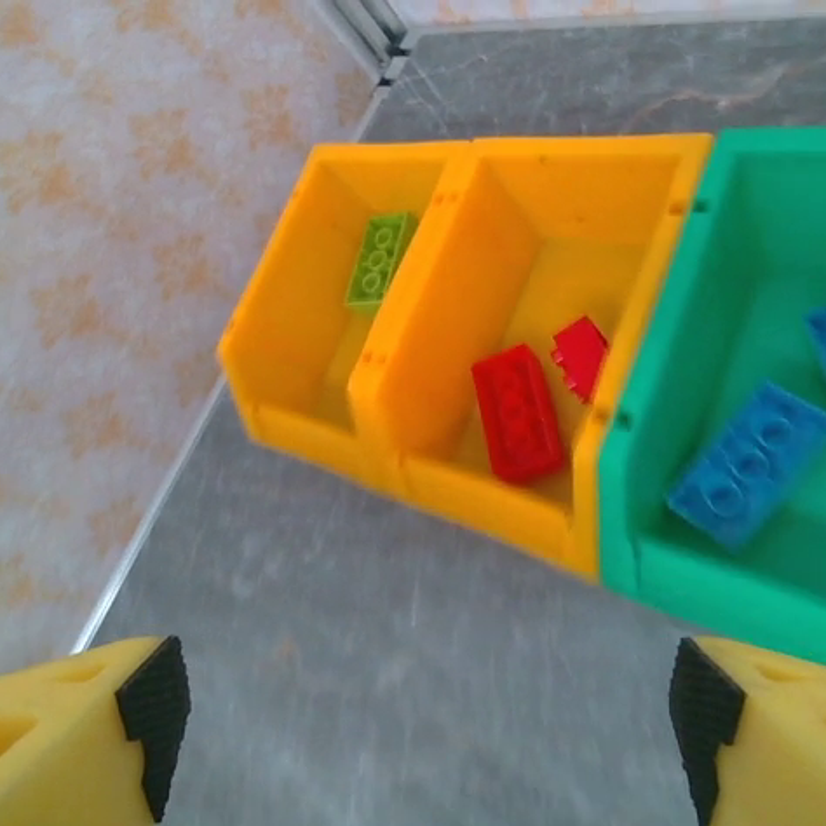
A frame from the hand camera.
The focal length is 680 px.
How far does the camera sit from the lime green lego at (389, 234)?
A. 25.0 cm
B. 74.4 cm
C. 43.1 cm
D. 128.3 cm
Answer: C
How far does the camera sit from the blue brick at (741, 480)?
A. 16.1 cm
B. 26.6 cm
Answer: B
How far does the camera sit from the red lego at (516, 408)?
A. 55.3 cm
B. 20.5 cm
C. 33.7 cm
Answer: C
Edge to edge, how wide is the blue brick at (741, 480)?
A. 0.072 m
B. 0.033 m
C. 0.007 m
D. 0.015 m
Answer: B
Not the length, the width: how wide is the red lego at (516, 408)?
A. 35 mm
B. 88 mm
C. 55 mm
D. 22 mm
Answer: A
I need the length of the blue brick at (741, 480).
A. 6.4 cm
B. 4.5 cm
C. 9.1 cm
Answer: A
